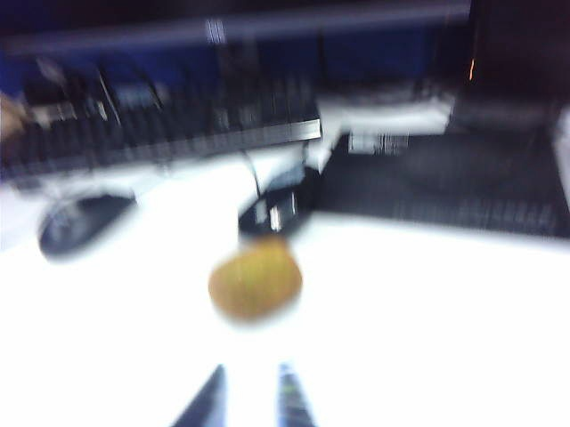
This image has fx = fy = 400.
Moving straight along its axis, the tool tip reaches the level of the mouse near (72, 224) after 26.2 cm.
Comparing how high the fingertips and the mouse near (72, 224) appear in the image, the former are lower.
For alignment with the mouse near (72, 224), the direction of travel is left.
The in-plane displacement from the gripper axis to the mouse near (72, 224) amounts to 20.6 cm to the left and 13.4 cm down.
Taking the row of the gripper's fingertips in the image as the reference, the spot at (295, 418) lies below it.
